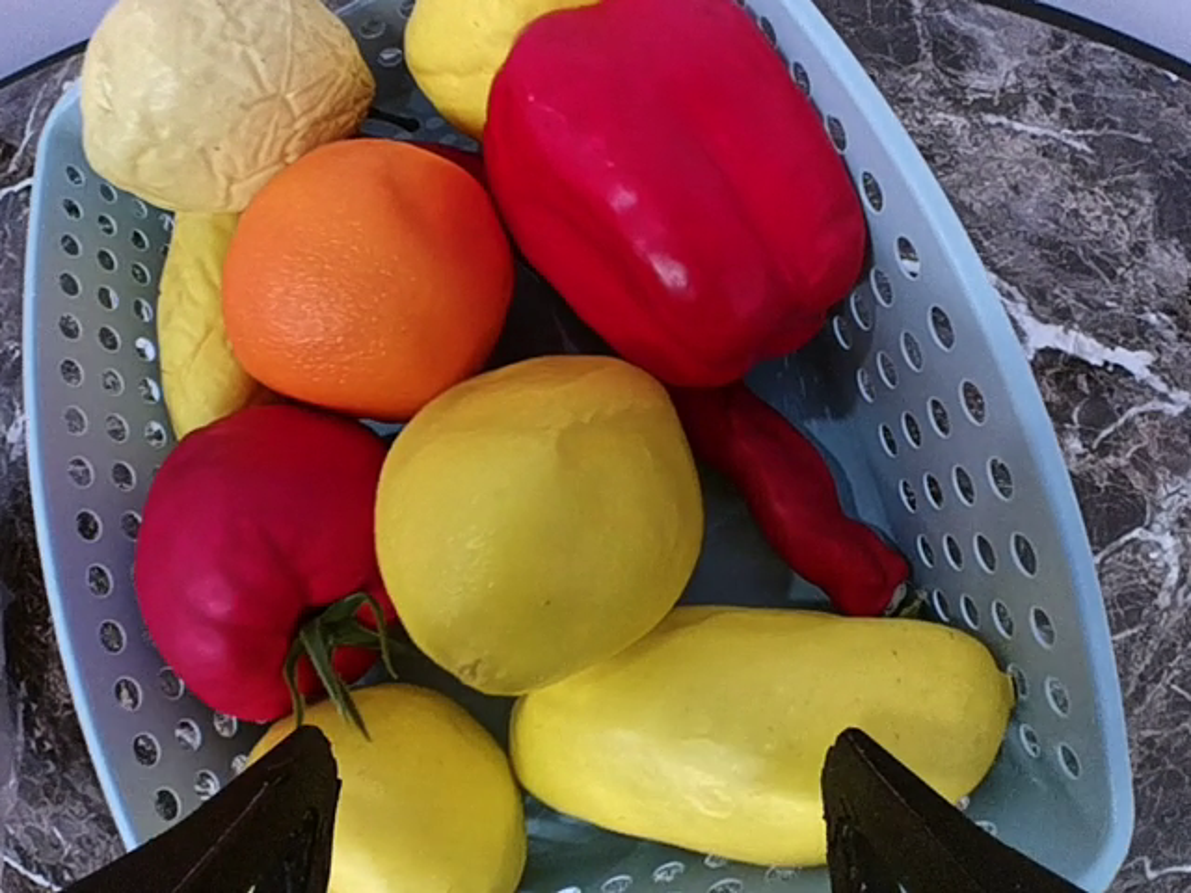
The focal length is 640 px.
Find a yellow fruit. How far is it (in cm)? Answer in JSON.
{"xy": [540, 501], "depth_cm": 10.8}
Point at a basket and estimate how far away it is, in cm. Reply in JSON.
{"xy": [916, 395], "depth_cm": 12.3}
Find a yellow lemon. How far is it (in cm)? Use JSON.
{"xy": [456, 38], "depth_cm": 13.8}
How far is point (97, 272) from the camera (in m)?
0.15
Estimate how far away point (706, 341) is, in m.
0.12
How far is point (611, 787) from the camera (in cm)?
12.0
